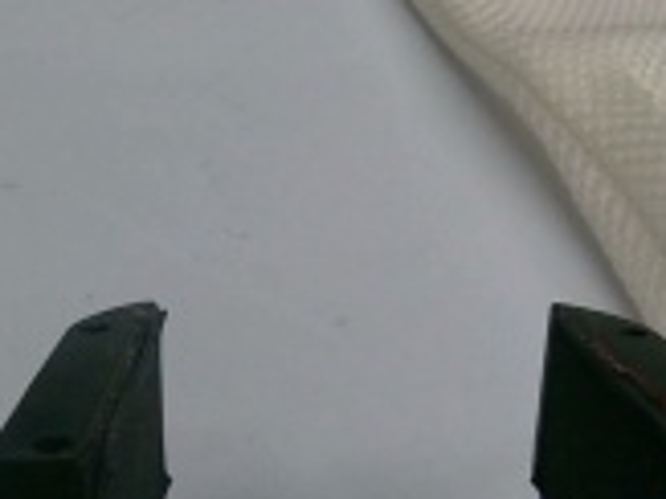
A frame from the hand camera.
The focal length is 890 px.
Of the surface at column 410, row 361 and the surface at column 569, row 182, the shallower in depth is the surface at column 410, row 361.
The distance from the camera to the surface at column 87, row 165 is 21 cm.
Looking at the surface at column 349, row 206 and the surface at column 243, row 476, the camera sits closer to the surface at column 243, row 476.
